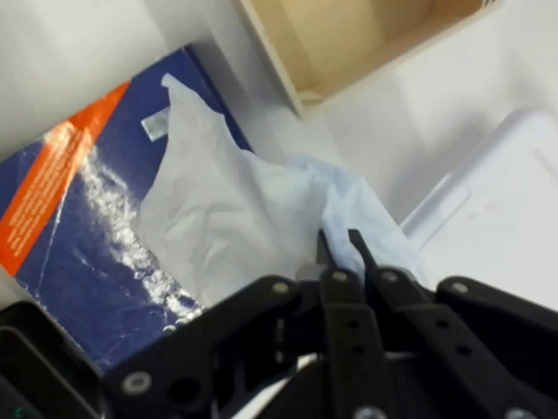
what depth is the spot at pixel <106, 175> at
268 mm
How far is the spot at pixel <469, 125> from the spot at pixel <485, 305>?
261 mm
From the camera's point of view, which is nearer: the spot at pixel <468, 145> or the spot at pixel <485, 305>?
the spot at pixel <485, 305>
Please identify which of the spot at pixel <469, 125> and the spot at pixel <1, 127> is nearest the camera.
the spot at pixel <1, 127>
